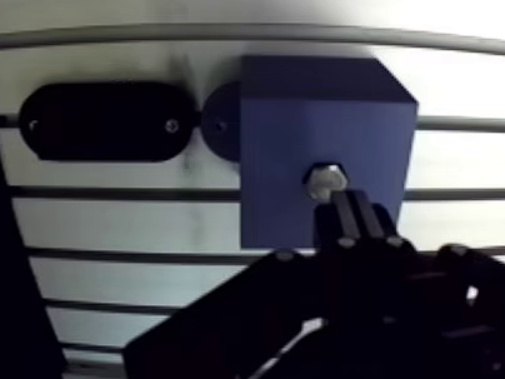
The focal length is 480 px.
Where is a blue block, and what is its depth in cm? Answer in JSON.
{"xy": [329, 110], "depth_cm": 19.3}
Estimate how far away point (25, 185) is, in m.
0.28
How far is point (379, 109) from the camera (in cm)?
19.3
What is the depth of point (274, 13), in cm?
24.1
